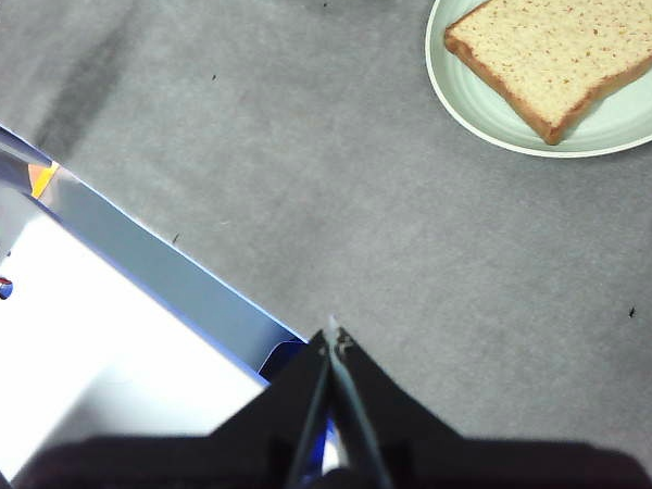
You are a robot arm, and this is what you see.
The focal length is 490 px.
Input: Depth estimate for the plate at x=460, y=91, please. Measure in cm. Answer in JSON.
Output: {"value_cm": 36.5}
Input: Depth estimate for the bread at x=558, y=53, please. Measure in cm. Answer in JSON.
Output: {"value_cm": 33.3}
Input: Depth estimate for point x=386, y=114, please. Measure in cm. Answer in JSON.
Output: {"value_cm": 38.6}
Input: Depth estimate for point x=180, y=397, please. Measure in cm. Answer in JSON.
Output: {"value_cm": 39.2}
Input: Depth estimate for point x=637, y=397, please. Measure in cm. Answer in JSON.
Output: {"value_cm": 27.9}
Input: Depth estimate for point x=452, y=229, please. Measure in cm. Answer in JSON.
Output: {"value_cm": 34.2}
